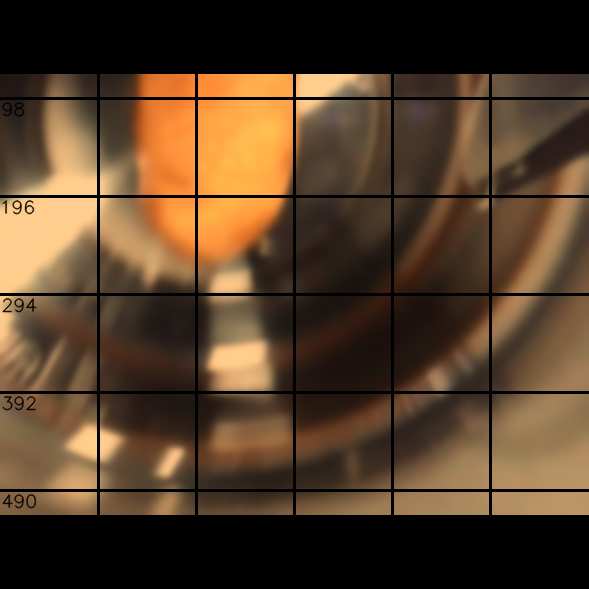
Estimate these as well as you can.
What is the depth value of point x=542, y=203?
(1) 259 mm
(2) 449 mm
1
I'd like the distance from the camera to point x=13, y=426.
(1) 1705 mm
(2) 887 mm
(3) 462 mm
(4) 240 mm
4
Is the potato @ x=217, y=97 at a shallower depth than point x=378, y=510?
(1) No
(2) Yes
2
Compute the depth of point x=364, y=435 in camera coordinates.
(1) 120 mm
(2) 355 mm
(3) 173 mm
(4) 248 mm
4
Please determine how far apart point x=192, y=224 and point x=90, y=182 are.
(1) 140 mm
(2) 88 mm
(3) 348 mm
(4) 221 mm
2
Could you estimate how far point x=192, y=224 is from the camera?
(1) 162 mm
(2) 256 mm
2
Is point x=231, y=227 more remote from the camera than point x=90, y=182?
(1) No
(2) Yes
1
